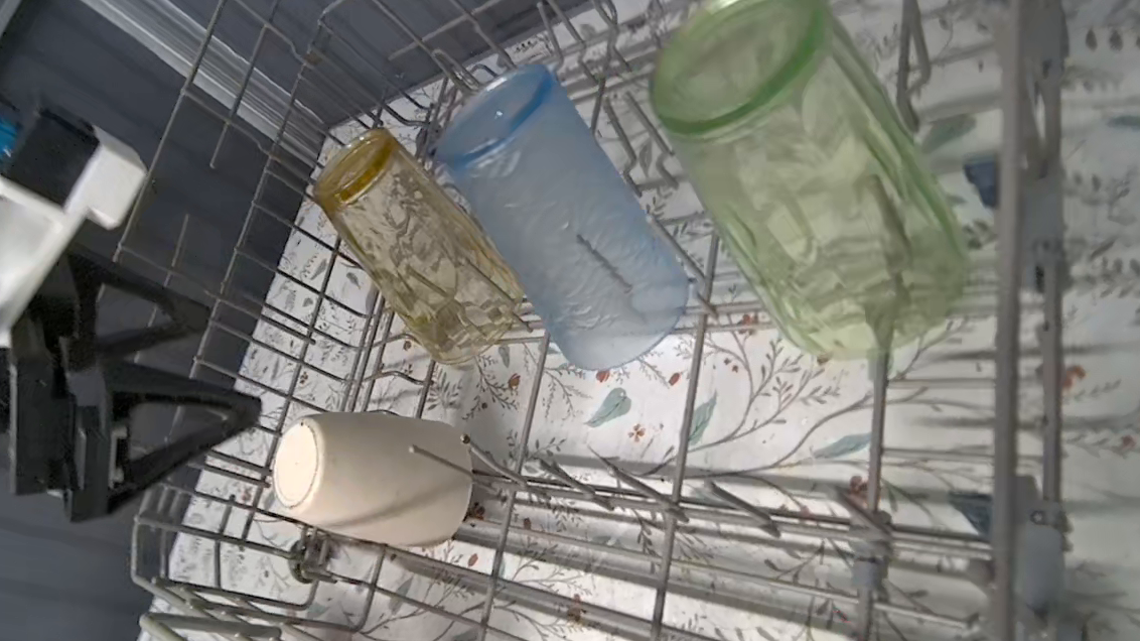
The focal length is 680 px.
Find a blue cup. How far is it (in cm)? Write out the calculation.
Location: (554, 206)
Opposite edges: (480, 91), (649, 350)
Span in the image = sqrt((649 - 480)^2 + (350 - 91)^2) = 309 px
Actual span ≈ 14.9 cm
Distance = focal length * actual span / span in the image = 680 * 14.9 / 309 = 32.8 cm
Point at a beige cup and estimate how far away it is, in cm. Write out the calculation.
Location: (360, 487)
Opposite edges: (275, 458), (470, 493)
Span in the image = sqrt((470 - 275)^2 + (493 - 458)^2) = 198 px
Actual span ≈ 11.8 cm
Distance = focal length * actual span / span in the image = 680 * 11.8 / 198 = 40.5 cm
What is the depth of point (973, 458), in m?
0.286
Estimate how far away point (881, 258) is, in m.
0.252
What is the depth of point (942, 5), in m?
0.375
